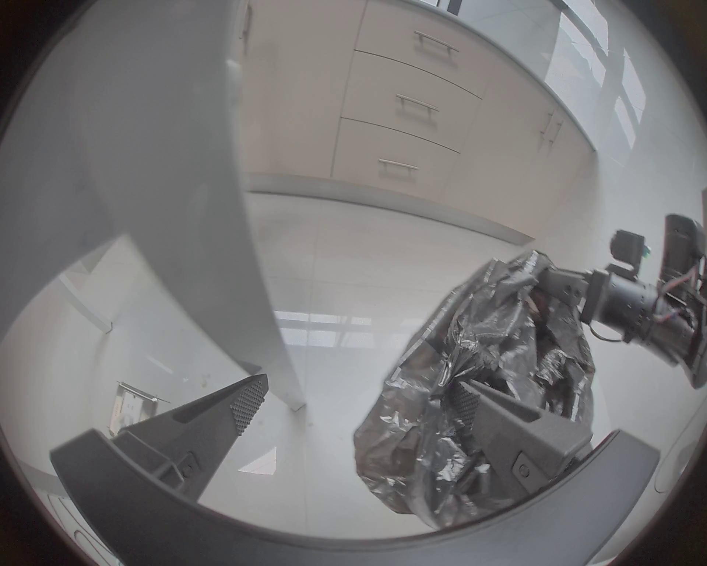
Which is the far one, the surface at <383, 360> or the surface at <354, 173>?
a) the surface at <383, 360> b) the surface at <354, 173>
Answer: b
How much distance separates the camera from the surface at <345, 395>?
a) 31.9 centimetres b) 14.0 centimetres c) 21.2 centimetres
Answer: a
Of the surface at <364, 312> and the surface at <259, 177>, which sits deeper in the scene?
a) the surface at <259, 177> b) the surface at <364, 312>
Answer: a
